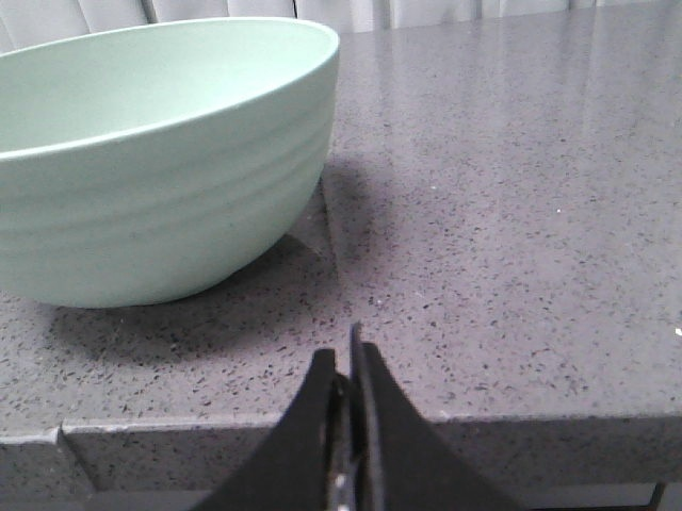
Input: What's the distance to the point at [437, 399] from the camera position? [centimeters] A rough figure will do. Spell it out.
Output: Eighteen centimetres.
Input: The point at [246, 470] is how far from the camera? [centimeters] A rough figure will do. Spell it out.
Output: Seven centimetres.
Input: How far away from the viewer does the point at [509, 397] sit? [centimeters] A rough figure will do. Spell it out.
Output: Eighteen centimetres.
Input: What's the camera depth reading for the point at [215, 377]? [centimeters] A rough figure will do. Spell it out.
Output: Twenty centimetres.
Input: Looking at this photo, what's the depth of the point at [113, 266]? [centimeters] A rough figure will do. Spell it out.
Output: Eighteen centimetres.
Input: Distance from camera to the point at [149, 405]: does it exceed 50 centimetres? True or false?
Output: False.
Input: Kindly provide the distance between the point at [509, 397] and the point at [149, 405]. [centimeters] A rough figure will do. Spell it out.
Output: Thirteen centimetres.
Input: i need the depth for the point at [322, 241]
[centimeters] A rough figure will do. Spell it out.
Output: Twenty-seven centimetres.
